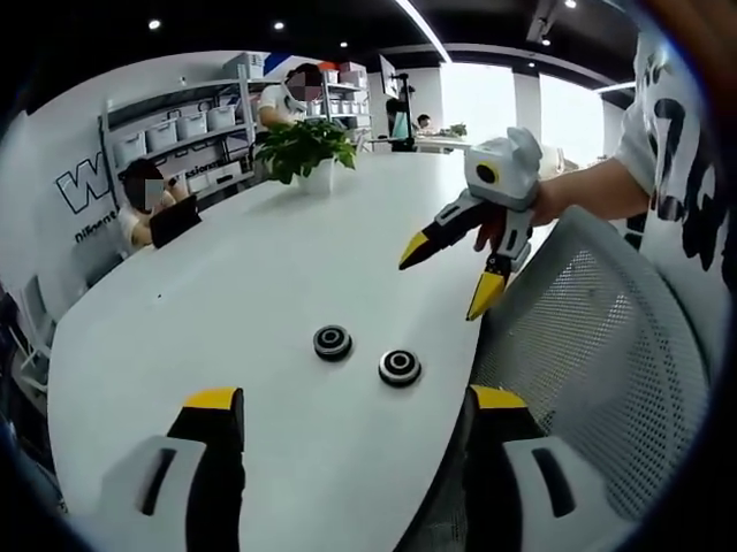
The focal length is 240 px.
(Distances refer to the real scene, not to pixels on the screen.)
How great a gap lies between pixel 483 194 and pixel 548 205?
0.09 metres

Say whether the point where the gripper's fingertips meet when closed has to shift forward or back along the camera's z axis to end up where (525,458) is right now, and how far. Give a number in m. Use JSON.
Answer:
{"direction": "back", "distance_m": 0.069}

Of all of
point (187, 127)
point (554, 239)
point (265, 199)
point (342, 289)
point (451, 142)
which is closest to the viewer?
point (554, 239)

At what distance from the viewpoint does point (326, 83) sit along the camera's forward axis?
8.375ft

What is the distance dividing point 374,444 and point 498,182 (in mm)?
275

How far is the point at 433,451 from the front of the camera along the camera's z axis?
0.565 ft

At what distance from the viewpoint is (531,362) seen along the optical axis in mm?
191

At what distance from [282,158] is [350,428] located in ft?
2.69

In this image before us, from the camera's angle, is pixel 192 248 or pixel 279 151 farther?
pixel 279 151

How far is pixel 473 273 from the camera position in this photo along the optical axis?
0.38m

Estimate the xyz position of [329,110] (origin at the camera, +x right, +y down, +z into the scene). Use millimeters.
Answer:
(-480, -2319, 2729)

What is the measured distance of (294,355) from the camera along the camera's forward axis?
27.6 cm

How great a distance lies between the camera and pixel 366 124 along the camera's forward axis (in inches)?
147.85

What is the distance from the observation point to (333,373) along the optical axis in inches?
9.99

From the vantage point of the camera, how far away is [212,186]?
1884 millimetres

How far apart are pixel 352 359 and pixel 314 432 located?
0.317ft

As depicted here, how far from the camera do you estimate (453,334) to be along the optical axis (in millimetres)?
283

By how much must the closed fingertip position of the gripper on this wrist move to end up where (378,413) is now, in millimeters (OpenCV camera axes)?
(9, 71, 95)

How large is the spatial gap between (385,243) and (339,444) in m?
0.38

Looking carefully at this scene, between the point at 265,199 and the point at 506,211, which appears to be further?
the point at 265,199

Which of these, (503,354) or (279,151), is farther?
(279,151)

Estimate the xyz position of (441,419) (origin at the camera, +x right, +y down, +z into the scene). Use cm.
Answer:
(7.3, 13.4, 19.8)

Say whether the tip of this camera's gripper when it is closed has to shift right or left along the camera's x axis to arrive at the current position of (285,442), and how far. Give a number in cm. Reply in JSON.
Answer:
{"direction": "left", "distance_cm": 8.1}

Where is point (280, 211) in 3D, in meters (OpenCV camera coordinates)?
(-0.275, -0.225, 0.737)

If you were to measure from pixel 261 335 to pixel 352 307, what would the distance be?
0.438 feet

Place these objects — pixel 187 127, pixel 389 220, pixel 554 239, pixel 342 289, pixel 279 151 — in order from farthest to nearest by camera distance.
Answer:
pixel 187 127, pixel 279 151, pixel 389 220, pixel 342 289, pixel 554 239

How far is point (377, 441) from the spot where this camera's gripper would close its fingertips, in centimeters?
11.5
